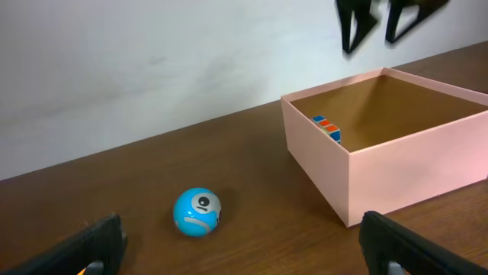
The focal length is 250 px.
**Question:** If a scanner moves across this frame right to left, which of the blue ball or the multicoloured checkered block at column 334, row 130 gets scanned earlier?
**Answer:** The multicoloured checkered block.

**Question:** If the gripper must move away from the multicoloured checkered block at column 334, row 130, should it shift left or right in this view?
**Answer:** Left.

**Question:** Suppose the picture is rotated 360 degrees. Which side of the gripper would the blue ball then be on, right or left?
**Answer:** Left.

